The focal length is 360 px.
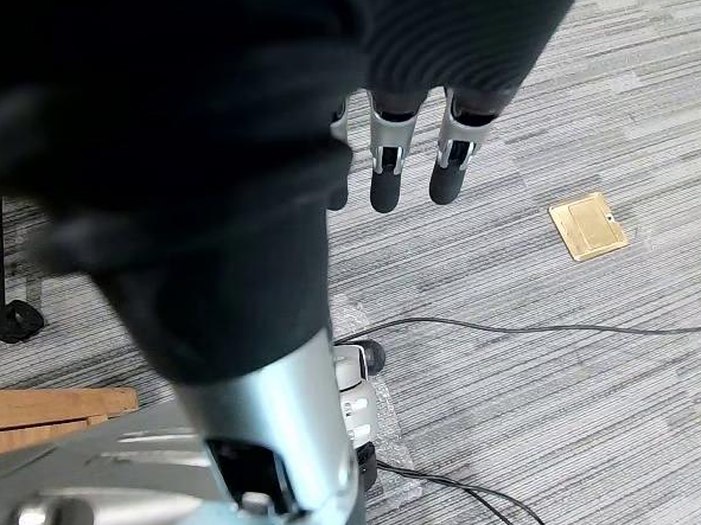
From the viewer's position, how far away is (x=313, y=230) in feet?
0.291

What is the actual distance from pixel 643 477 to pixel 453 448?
0.332 metres

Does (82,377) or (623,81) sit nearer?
(82,377)

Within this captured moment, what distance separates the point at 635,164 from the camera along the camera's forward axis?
2.552ft

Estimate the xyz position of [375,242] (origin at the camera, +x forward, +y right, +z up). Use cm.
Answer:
(70.8, 4.9, 3.9)

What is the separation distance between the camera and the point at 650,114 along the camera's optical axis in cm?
81.6

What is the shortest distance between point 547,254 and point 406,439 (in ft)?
1.467

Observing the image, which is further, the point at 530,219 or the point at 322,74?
the point at 530,219

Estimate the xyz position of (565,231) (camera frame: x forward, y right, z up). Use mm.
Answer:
(727, 432, 61)

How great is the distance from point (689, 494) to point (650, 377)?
0.203m

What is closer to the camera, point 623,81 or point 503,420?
point 503,420

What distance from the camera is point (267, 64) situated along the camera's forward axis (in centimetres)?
5.5

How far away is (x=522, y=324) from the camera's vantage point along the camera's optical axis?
671mm

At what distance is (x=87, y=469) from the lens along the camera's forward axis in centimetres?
14.4

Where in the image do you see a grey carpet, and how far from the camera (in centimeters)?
(594, 369), 65.0 centimeters

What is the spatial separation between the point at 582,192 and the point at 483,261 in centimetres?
26.9

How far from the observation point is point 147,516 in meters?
0.120

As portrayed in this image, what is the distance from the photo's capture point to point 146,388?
0.609m
